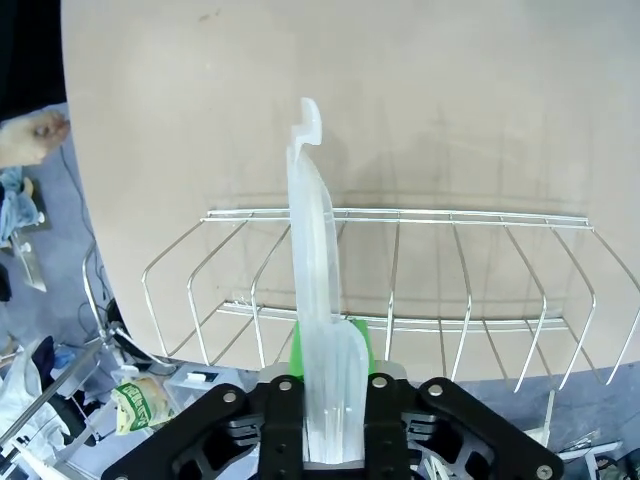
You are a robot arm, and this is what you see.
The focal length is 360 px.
For my depth test, please say which of the point at x=260, y=63 and the point at x=170, y=389 is the farther object.
=> The point at x=170, y=389
For my depth test, please say which of the point at x=422, y=397 and the point at x=296, y=84 is the farther object.
=> The point at x=296, y=84
Give me the range from the camera to the point at x=451, y=108.
=> 21.5 cm
50 cm: is the point at x=392, y=160 farther than that from the camera?
=> No
Guess how far the point at x=578, y=186 is from the lens.
=> 21.3 cm
